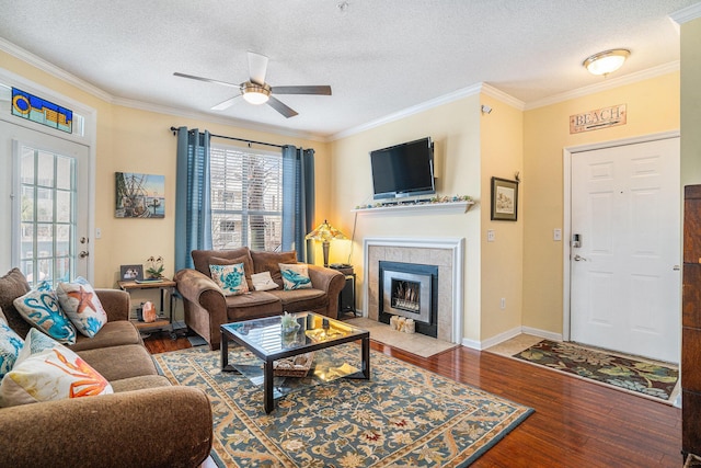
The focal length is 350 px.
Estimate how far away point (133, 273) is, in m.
3.900
